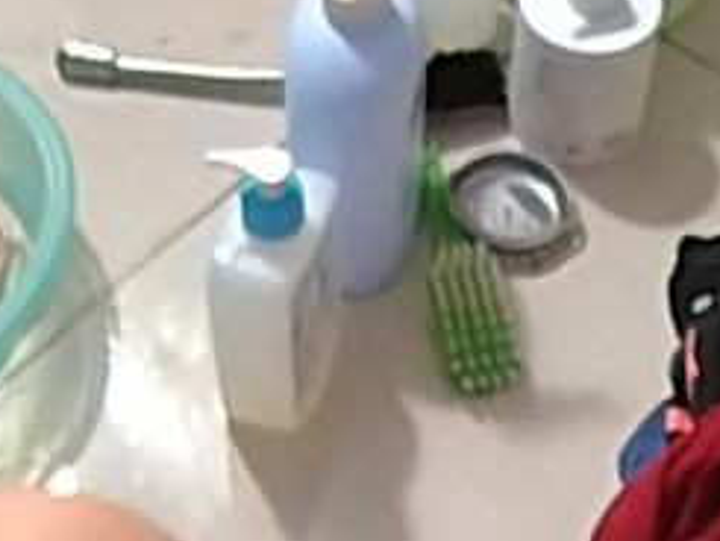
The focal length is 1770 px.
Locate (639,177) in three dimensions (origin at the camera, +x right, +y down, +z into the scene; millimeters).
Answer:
(181, -60, 1140)

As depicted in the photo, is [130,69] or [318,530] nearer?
[318,530]

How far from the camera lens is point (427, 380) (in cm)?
103.1

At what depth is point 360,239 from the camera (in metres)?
1.02

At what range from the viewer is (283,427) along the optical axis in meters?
1.01

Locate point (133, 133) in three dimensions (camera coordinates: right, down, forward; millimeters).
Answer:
(-148, -90, 1170)

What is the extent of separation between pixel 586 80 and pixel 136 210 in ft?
1.02

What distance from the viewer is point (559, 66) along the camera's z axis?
1061mm

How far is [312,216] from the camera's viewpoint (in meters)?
0.90

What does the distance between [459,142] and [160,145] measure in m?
0.20

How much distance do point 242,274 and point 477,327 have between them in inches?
6.69

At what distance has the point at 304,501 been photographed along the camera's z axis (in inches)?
40.61

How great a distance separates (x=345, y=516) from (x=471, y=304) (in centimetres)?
14.2

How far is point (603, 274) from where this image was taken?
110.1 cm

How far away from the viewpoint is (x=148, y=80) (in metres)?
1.16

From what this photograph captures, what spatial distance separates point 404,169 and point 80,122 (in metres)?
0.25

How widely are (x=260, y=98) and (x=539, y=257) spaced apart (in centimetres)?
20.9

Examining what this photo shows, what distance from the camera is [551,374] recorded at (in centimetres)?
105.7

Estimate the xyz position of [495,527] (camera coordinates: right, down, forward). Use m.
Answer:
(0.077, 0.146, 1.004)

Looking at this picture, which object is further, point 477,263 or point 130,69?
point 130,69
